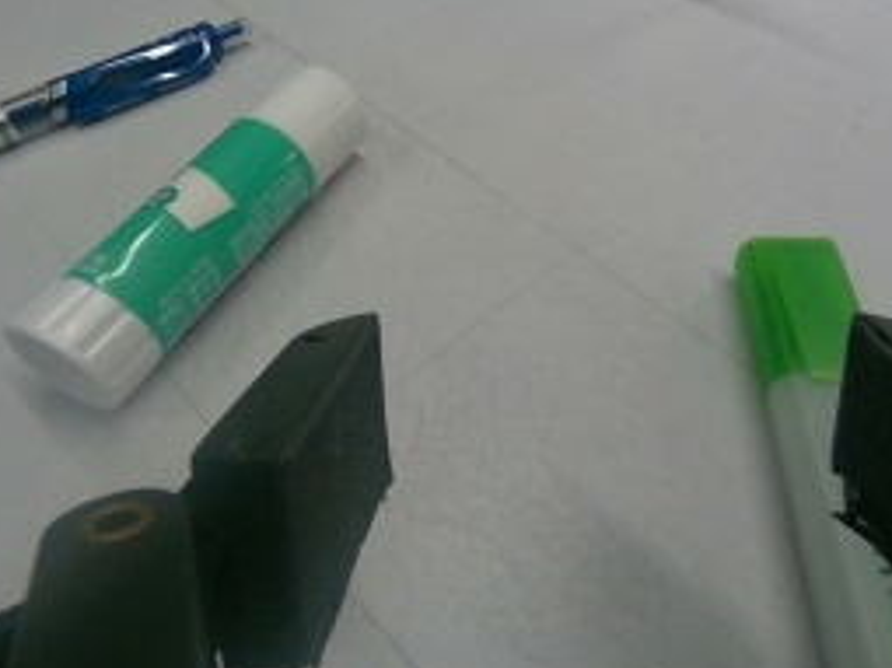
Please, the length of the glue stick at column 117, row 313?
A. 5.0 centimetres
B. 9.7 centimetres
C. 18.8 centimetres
B.
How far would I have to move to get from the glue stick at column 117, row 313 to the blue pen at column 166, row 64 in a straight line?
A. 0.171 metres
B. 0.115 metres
B.
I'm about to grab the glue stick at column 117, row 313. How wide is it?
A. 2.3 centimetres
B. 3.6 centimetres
A.
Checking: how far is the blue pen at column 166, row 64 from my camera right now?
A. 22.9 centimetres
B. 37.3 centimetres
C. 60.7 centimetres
A.
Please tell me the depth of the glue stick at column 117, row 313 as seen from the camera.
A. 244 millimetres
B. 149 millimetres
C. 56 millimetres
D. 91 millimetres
B.
